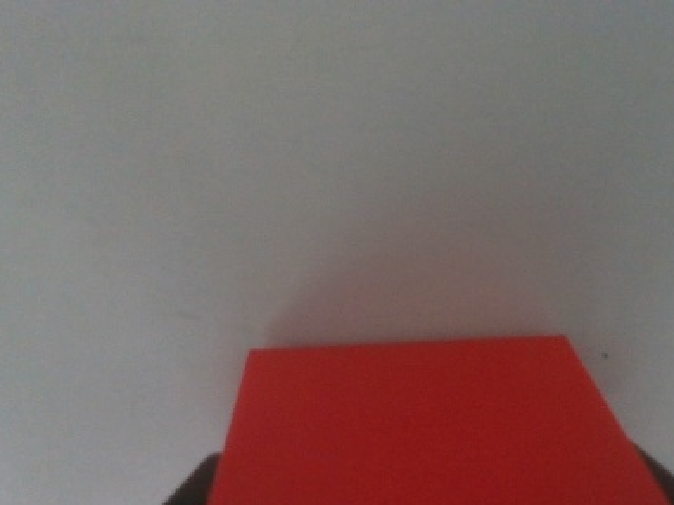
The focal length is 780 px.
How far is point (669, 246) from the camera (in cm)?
11.8
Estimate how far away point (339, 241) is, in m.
0.112
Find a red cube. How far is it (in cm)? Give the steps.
Position in the image: (434, 493)
Edge pixels: (216, 479), (652, 479)
Apparent size = 652 − 216 = 436 px
Real size ≈ 4.9 cm
Depth = focal length × real size / apparent size = 780 × 4.9 / 436 = 8.8 cm
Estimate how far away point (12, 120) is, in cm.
10.3
